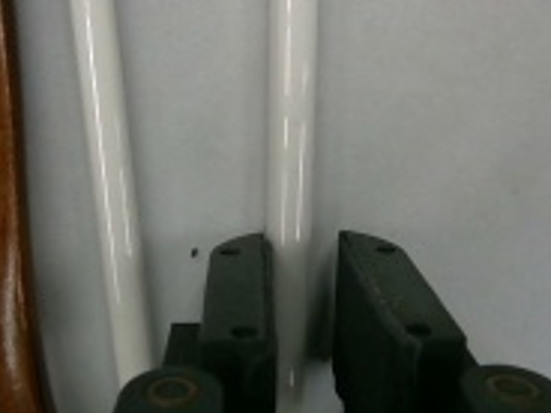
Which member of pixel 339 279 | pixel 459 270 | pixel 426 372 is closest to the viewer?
pixel 426 372

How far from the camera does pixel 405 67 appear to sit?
0.363 feet

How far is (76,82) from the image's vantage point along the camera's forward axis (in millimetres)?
103

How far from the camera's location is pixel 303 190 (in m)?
0.103

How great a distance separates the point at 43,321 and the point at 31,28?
0.046 m

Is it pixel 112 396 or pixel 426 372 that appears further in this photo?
pixel 112 396

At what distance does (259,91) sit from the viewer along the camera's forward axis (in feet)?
0.352

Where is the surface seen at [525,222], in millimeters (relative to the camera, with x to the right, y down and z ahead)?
(43, 3, 115)

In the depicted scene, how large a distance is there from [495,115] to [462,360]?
5.6cm

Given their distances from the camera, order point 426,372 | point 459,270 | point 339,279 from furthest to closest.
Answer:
point 459,270, point 339,279, point 426,372

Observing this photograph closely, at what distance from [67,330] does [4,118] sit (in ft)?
0.114

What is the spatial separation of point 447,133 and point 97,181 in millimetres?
59

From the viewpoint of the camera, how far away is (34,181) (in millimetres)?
102

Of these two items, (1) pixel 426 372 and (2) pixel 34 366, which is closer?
(1) pixel 426 372

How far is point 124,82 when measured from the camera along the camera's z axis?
0.104 metres

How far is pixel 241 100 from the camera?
10.7cm

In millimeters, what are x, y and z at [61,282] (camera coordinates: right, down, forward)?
(-35, 12, 103)

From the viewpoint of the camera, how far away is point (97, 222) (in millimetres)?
103

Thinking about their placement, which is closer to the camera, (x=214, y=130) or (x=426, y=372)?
(x=426, y=372)

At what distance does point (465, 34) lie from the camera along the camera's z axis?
0.112 metres

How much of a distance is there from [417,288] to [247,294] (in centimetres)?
2.1

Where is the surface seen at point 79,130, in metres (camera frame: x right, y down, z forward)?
(-0.031, -0.012, 0.103)
